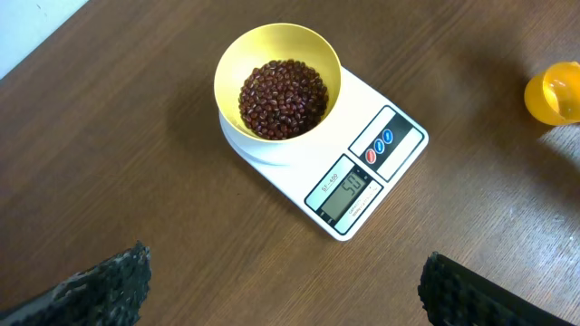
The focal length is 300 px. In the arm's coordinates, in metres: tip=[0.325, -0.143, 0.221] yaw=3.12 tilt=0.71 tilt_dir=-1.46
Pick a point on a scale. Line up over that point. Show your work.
Scale: at (337, 173)
Where the gripper would land: (312, 247)
Gap right in the picture ≈ 0.027 m
Gap up in the picture ≈ 0.077 m
Picture right, in the arm's axes = (cos(yaw), sin(yaw)) = (cos(3.12), sin(3.12)) = (-1.000, 0.022)
Picture up, in the arm's axes = (-sin(yaw), cos(yaw)) = (-0.022, -1.000)
Move = gap right × picture right + gap up × picture up = 0.027 × (-1.000, 0.022) + 0.077 × (-0.022, -1.000) = (-0.029, -0.076) m
New position = tip + move = (0.325, -0.143) + (-0.029, -0.076) = (0.296, -0.219) m
Length of the move = √((-0.029)² + (-0.076)²) = 0.081 m
Lined up to begin with (within 0.02 m)? 0.081 ≥ 0.02, so no
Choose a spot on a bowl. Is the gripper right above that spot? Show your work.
Bowl: at (276, 41)
Where the gripper would land: (312, 247)
Gap right in the picture ≈ -0.032 m
Gap up in the picture ≈ 0.203 m
Picture right, in the arm's axes = (cos(yaw), sin(yaw)) = (cos(3.12), sin(3.12)) = (-1.000, 0.022)
Picture up, in the arm's axes = (-sin(yaw), cos(yaw)) = (-0.022, -1.000)
Move = gap right × picture right + gap up × picture up = -0.032 × (-1.000, 0.022) + 0.203 × (-0.022, -1.000) = (0.028, -0.204) m
New position = tip + move = (0.325, -0.143) + (0.028, -0.204) = (0.353, -0.347) m
Length of the move = √(0.028² + (-0.204)²) = 0.206 m
Lined up (within 0.02 m)? 0.206 ≥ 0.02, so no
